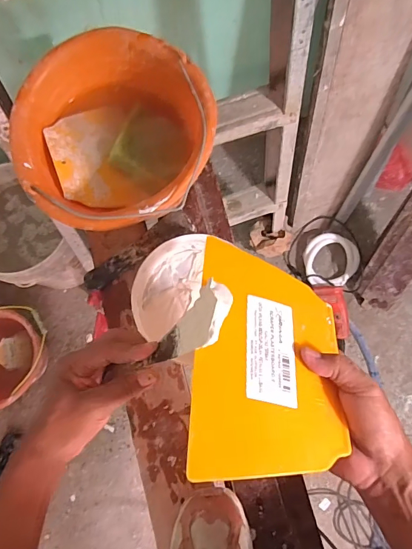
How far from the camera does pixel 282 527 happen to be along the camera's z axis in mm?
541

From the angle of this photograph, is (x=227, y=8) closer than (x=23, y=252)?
Yes

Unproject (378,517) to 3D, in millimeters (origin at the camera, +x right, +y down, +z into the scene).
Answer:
(153, 215, 348)

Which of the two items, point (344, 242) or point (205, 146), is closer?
point (205, 146)

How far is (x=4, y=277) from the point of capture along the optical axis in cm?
102.6

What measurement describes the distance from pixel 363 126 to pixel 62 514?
4.626ft

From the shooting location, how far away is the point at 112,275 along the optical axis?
0.60 m

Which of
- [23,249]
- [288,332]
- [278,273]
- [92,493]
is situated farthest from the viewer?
[92,493]

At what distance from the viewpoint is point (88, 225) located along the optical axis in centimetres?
46.6

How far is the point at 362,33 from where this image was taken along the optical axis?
2.376 feet

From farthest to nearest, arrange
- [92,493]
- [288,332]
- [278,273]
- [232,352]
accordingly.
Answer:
[92,493] > [278,273] > [288,332] > [232,352]

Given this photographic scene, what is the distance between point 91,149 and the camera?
0.54 meters

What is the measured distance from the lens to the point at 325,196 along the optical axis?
3.925ft

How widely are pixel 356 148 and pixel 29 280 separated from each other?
3.088ft

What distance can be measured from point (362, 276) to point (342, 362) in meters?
0.94

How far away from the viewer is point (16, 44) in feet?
2.59

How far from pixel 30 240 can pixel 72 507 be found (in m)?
0.83

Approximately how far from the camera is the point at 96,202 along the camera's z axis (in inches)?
20.52

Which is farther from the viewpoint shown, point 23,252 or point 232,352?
point 23,252

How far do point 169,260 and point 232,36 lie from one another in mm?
658

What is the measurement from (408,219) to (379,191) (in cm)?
40.5

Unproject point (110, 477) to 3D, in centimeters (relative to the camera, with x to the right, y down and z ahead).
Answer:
(-29.6, 62.9, 121.8)

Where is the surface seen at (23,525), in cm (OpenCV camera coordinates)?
(-15.9, 21.8, 34.1)
